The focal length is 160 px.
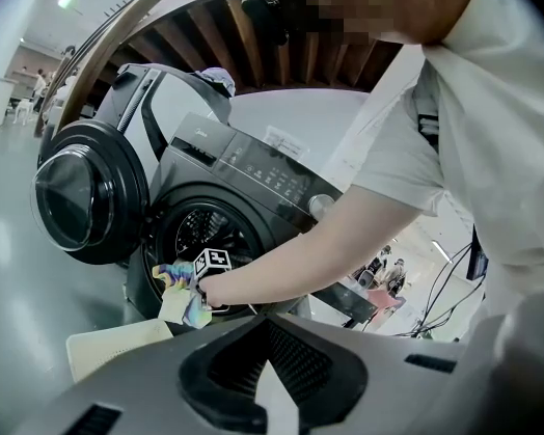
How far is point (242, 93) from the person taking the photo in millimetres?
1659

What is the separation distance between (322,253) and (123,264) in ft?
3.296

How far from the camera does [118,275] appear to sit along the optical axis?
1.937 ft

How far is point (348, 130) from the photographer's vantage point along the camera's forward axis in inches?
66.90

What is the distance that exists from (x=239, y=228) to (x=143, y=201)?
1.009 feet

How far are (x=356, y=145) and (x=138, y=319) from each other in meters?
3.894

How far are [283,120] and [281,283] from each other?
76.02 inches

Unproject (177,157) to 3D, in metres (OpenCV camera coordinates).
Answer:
(-0.281, -0.187, 0.413)

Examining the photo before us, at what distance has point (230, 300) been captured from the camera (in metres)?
0.312

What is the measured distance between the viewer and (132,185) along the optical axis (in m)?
0.351

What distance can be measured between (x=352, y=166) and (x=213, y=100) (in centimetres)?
413.6

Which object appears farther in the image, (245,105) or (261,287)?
(245,105)

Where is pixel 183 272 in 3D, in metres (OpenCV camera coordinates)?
(-0.292, 0.178, 0.448)

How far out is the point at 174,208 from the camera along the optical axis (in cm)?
43.2

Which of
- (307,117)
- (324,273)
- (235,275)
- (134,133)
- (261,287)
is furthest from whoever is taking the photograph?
(307,117)

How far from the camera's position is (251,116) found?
172.8 centimetres

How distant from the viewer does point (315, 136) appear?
173.0cm

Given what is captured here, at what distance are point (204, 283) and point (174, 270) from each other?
0.175 metres

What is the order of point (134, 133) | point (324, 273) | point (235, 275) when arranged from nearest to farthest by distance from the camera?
point (324, 273)
point (235, 275)
point (134, 133)

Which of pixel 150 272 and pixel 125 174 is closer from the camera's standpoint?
pixel 125 174

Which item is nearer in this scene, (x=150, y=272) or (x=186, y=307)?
(x=186, y=307)

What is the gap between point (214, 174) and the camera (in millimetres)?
398

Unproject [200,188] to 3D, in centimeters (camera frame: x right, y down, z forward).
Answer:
(-19.7, -8.4, 41.1)
